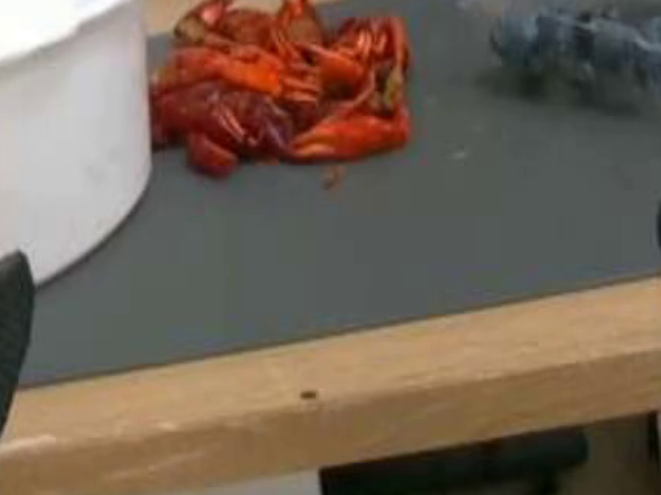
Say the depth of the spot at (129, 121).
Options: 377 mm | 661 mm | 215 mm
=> 377 mm
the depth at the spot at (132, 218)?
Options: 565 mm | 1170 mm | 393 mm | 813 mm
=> 393 mm
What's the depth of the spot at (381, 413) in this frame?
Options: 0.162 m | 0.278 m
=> 0.278 m
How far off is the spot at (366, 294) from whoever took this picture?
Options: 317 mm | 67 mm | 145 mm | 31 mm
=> 317 mm
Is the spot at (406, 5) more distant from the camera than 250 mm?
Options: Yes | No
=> Yes
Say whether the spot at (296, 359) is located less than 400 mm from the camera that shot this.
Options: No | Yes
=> Yes
